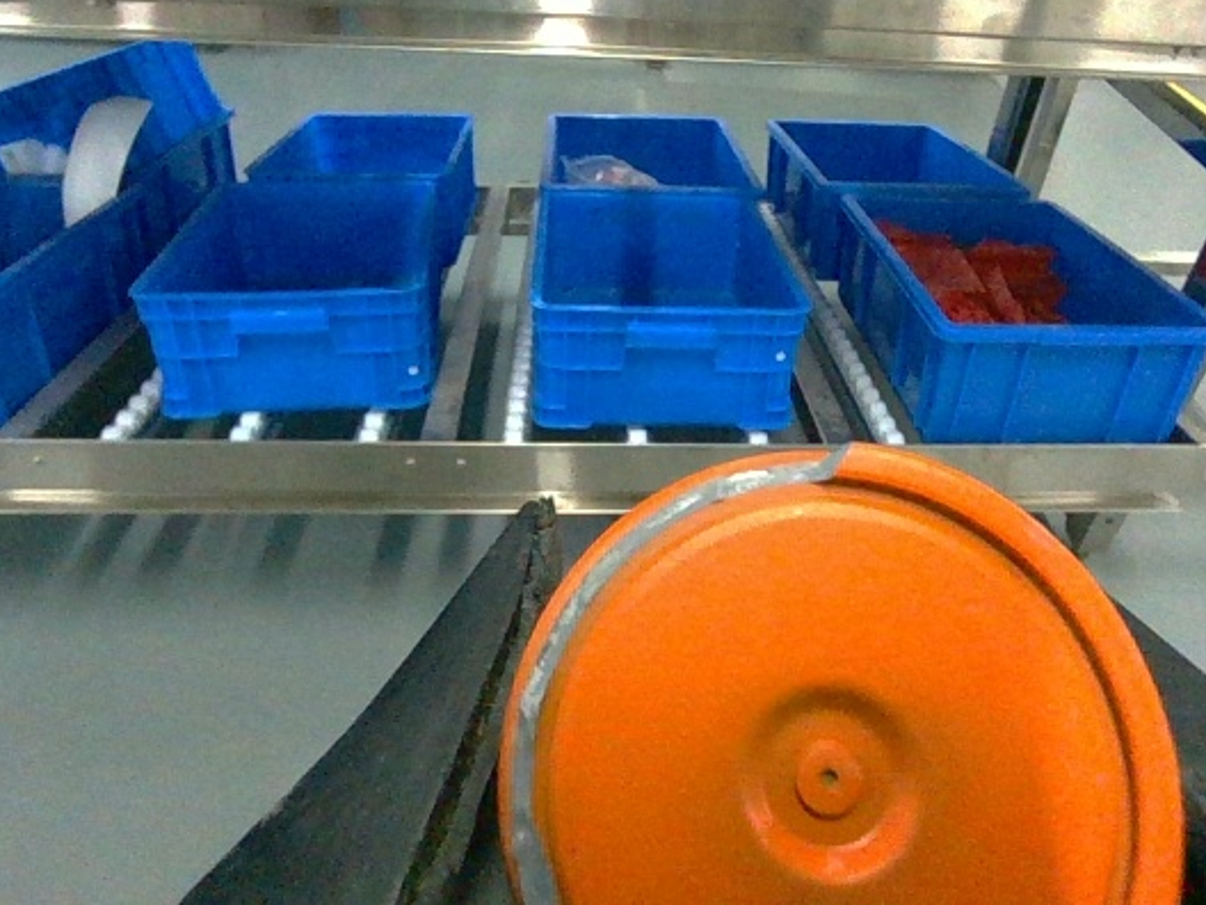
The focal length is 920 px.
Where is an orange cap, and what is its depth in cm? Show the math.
Location: (837, 711)
Edge pixels: (517, 674), (1150, 674)
Size in the image = 1150 − 517 = 633 px
Actual size ≈ 4.5 cm
Distance = focal length × actual size ÷ size in the image = 920 × 4.5 ÷ 633 = 6.5 cm
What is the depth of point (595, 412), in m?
1.10
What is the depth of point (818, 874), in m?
0.06
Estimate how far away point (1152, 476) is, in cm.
113.7
